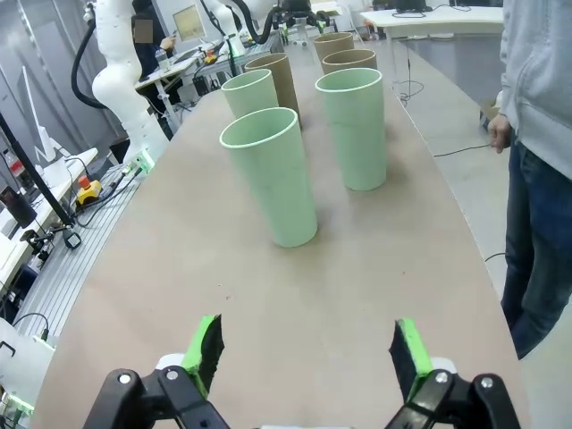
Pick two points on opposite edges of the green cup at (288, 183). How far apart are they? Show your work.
Physical size: about 16.9 cm
Endpoints: (250, 114), (315, 231)
Size in the image = sqrt((315 - 250)^2 + (231 - 114)^2) = 134 px
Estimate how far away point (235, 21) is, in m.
2.162
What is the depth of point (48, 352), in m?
0.503
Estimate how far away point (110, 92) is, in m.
0.798
